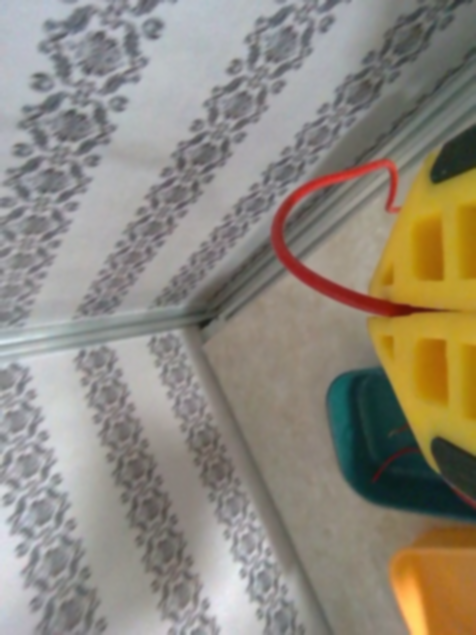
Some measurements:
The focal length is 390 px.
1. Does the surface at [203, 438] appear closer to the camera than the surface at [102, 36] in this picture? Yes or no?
no
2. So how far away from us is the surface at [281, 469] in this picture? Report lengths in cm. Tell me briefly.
That's 64.5 cm.
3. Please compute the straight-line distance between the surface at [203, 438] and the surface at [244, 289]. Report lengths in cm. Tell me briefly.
It comes to 26.4 cm.
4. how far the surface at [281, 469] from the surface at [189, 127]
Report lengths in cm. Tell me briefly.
Best guess: 52.8 cm.
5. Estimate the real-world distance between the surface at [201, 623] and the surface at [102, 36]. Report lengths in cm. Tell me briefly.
They're about 66.0 cm apart.
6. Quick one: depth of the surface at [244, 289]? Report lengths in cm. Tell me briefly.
It's 67.6 cm away.
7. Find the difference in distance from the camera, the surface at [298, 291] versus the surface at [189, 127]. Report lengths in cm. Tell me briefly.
Approximately 22.9 cm.
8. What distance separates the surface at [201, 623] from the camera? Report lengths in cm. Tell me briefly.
Looks like 52.7 cm.
